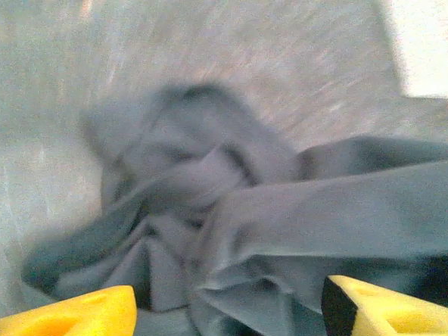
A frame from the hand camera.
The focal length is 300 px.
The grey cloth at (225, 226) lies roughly 2.1 inches from the fingertips.
